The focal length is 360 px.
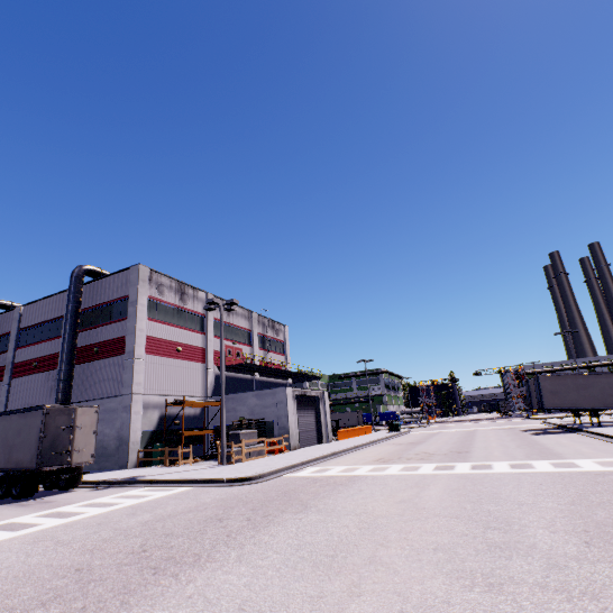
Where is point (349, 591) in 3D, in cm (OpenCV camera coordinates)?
(58, 393, 491)

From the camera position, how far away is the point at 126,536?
845 centimetres

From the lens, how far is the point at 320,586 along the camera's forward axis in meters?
5.10

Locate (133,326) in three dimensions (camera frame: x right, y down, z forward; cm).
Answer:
(-1303, 156, 2642)

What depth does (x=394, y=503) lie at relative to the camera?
967cm

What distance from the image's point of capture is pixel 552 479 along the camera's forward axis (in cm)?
1112

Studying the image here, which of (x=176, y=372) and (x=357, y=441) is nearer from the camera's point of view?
(x=176, y=372)

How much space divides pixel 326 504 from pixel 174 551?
449 centimetres

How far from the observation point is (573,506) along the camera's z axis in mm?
8127

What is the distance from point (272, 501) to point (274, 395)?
18.2 metres

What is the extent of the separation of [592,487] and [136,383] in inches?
993

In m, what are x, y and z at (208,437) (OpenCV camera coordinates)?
(-8.61, 11.46, 30.79)

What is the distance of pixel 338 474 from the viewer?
15.7m

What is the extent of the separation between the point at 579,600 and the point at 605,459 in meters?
13.0

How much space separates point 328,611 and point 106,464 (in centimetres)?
2565

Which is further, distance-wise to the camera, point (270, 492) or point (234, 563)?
point (270, 492)

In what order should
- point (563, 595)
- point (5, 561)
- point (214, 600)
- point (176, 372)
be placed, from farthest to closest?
point (176, 372)
point (5, 561)
point (214, 600)
point (563, 595)

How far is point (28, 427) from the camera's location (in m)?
16.4

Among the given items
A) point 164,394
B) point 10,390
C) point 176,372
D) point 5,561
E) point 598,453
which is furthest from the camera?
point 10,390

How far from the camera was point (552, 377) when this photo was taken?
29.6 m

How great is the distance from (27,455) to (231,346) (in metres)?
21.8

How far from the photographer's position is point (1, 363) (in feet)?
109

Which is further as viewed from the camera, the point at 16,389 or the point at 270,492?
the point at 16,389
